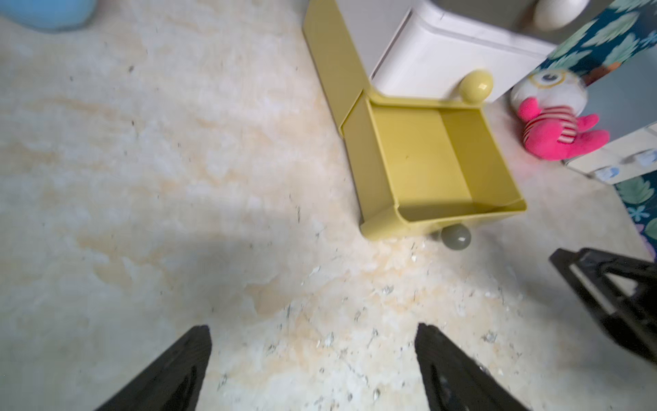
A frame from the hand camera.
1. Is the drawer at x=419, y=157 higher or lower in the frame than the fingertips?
higher
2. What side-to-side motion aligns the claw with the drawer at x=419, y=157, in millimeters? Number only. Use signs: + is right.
+145
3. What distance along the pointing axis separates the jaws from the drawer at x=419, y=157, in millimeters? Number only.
260
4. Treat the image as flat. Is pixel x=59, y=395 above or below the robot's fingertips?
below
